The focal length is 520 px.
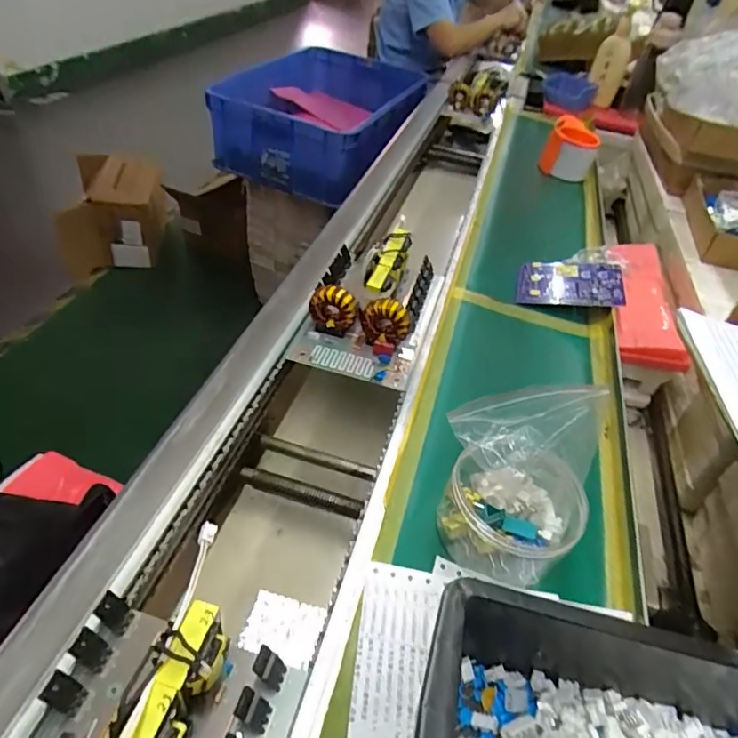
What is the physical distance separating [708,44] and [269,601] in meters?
1.110

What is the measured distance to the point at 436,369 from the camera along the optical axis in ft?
1.714

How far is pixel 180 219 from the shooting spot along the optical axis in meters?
2.011

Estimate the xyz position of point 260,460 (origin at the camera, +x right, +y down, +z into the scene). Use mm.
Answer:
(-118, 98, 563)

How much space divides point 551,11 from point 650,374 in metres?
2.327

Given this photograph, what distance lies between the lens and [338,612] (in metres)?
0.350

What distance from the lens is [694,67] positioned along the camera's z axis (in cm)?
89.8

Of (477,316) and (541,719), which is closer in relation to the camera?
(541,719)

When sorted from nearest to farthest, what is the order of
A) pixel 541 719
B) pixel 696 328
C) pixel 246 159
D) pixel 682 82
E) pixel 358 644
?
pixel 541 719 → pixel 358 644 → pixel 696 328 → pixel 682 82 → pixel 246 159

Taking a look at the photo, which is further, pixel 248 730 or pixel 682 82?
pixel 682 82

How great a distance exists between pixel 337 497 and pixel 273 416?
0.152 m

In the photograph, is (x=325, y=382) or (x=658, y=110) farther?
(x=658, y=110)

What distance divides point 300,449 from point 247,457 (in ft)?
0.181

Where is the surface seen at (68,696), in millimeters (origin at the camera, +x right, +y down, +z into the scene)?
(-170, 185, 295)

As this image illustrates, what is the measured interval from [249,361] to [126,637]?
253 millimetres

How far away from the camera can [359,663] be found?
0.322 m

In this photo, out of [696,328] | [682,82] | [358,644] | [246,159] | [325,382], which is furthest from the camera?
[246,159]

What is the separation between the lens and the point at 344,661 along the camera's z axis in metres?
0.323

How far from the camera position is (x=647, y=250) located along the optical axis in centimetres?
72.5

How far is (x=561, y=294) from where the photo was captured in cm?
63.9

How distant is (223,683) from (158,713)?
0.059m

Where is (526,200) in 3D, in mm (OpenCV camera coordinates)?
(271, -290, 896)

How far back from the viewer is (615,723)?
27.6 cm
